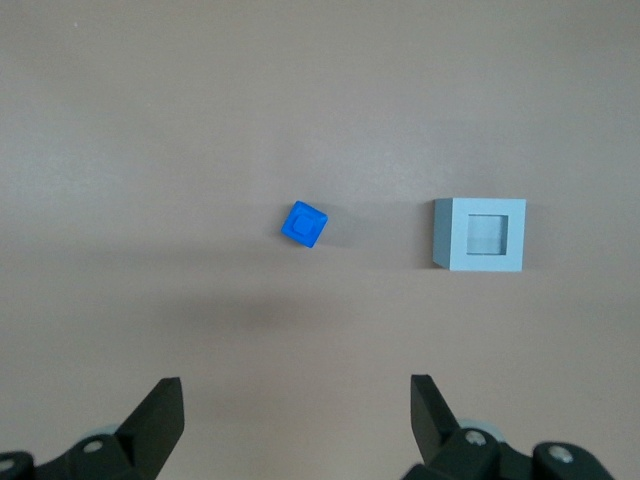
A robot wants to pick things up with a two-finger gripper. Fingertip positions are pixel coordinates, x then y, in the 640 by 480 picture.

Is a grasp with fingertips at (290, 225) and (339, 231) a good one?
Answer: No

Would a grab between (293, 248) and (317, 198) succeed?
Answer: Yes

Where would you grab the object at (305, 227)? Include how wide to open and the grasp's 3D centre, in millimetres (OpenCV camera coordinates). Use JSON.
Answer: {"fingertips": [[282, 211], [328, 235]], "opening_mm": 68, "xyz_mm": [-25, -22, 509]}

